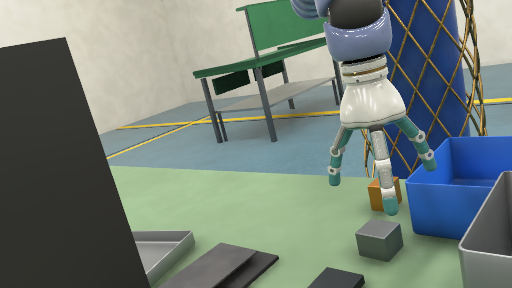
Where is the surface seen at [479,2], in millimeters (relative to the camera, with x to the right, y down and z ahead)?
(3041, -1925, 5728)

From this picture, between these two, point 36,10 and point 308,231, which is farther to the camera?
point 36,10

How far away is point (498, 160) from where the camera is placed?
0.76 meters

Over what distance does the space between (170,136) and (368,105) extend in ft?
20.14

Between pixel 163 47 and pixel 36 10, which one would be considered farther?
pixel 163 47

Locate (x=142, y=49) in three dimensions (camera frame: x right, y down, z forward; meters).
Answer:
(-2.546, -2.120, 9.445)

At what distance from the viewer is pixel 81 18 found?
8.42m

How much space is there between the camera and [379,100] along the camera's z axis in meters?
0.54

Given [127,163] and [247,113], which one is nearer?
[127,163]

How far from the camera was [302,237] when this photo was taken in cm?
74.8

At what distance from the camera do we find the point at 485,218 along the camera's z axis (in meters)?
0.47

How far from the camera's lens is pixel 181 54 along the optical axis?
10.00m

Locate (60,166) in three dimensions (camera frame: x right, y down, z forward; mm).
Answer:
(-89, 10, 192)

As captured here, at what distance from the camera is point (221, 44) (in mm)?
9062

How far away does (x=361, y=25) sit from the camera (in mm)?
526

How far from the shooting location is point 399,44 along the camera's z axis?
54.18 inches

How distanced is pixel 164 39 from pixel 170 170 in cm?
903.8

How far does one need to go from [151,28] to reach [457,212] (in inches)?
385.71

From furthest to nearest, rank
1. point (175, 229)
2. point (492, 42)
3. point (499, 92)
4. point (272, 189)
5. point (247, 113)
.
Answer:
point (247, 113)
point (492, 42)
point (499, 92)
point (272, 189)
point (175, 229)

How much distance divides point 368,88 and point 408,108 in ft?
2.99

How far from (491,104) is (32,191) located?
14.841 feet

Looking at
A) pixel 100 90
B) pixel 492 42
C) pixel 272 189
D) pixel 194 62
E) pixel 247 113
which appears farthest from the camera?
pixel 194 62

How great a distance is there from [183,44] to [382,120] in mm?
9755
